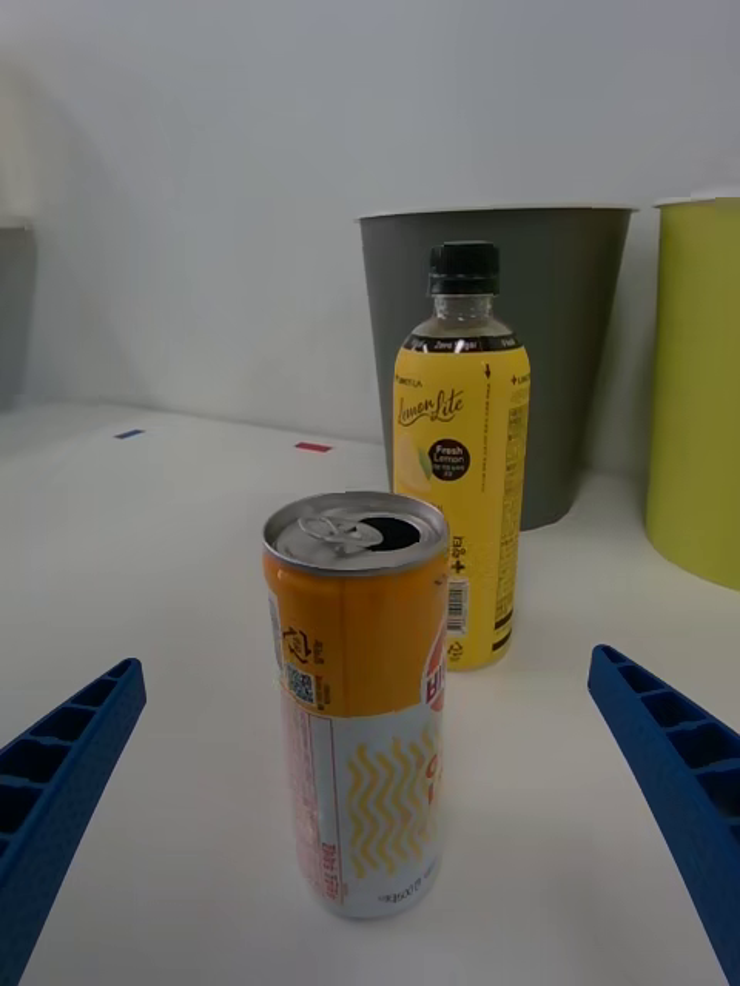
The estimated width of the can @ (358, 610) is 4.6 centimetres.
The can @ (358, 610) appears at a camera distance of 14.9 centimetres.
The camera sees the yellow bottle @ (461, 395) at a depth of 25.8 centimetres.
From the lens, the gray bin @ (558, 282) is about 38.3 centimetres away.
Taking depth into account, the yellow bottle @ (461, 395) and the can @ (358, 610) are 13.6 centimetres apart.
